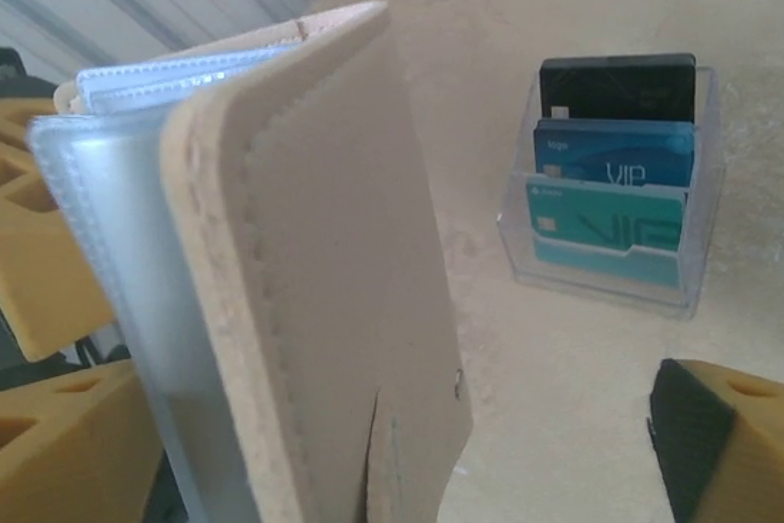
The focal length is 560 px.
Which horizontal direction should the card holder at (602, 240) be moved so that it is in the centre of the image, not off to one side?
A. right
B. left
B
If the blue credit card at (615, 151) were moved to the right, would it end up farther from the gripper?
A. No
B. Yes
B
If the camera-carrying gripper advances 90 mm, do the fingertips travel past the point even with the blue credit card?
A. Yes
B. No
B
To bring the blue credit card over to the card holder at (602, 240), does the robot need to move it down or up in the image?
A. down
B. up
A
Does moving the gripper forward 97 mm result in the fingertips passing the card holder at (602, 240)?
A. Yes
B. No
B
